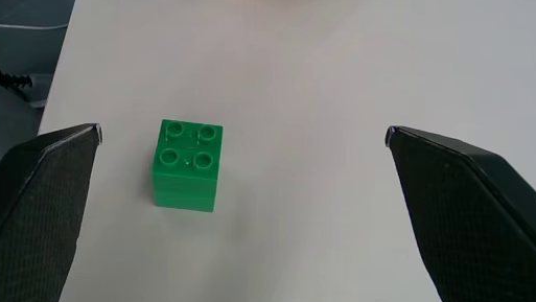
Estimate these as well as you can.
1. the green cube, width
Probably around 2.9 centimetres.
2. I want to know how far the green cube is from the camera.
I'd estimate 18.5 centimetres.
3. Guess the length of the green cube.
around 4.3 centimetres
